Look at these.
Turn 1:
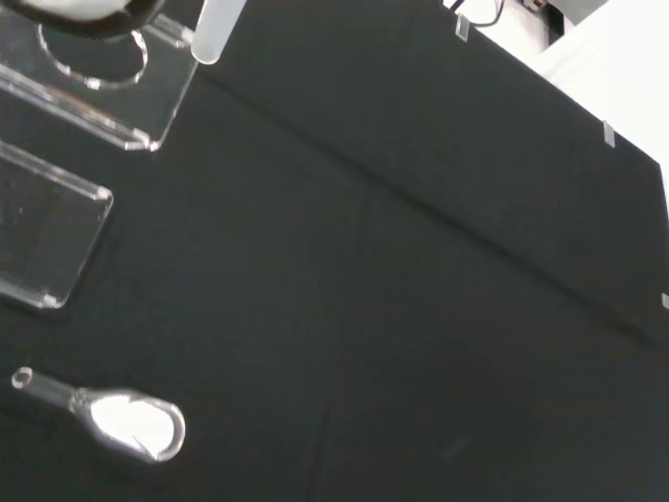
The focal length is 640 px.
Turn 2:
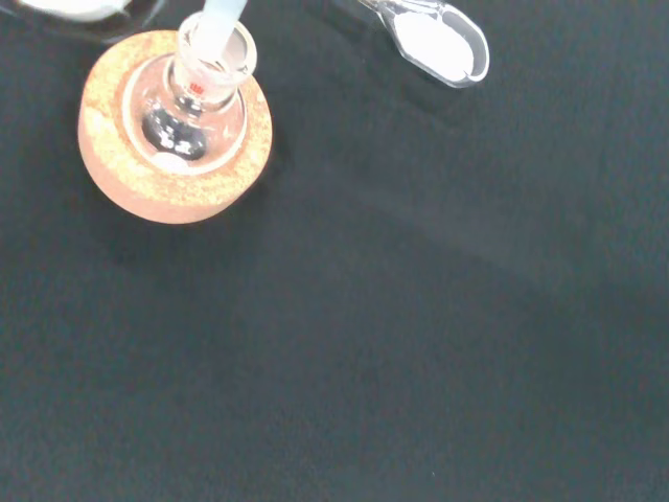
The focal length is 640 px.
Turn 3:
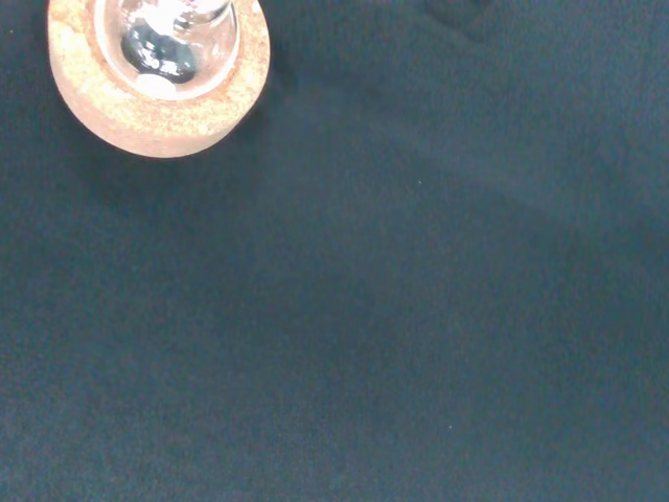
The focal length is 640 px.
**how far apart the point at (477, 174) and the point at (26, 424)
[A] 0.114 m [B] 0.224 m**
B

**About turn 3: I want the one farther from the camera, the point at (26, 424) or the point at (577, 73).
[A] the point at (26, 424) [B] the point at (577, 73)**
B

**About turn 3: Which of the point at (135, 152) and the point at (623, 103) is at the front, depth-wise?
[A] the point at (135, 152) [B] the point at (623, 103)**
A

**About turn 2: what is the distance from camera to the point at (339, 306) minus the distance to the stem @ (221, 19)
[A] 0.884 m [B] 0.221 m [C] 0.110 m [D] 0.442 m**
C

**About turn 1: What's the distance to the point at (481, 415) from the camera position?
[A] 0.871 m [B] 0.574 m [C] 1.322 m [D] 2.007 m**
B

